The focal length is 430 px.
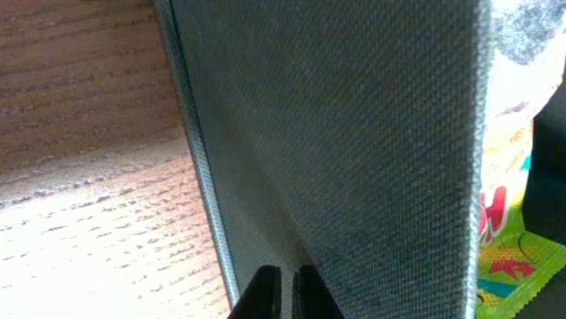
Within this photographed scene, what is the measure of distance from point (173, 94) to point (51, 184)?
3.6 centimetres

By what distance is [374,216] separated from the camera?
0.240 ft

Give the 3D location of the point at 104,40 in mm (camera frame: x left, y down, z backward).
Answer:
(41, -27, -97)

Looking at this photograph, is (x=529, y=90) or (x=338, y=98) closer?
(x=338, y=98)

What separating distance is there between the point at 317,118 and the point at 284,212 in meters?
0.029

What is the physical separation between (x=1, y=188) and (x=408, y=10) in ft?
0.299

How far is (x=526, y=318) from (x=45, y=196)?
0.532 feet

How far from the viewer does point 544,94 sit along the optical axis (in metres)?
0.156

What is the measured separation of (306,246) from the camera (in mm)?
94

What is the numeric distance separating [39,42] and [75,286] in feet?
0.200

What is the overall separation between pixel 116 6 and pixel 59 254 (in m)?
0.061

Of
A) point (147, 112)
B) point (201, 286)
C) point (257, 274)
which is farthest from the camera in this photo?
point (201, 286)

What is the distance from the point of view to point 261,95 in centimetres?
8.7

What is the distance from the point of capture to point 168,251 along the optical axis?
126mm

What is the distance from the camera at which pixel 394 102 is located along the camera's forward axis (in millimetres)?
60

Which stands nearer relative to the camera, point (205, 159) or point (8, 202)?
point (8, 202)

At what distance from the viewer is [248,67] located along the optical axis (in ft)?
0.282

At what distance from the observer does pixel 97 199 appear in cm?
10.8

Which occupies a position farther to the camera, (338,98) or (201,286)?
(201,286)

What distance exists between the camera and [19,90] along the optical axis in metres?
0.091

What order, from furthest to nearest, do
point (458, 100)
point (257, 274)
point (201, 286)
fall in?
point (201, 286), point (257, 274), point (458, 100)

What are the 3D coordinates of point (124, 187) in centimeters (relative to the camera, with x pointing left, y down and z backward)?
(4.1, 0.7, -11.2)

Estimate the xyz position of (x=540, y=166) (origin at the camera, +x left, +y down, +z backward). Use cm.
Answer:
(-14.4, 0.3, -24.1)
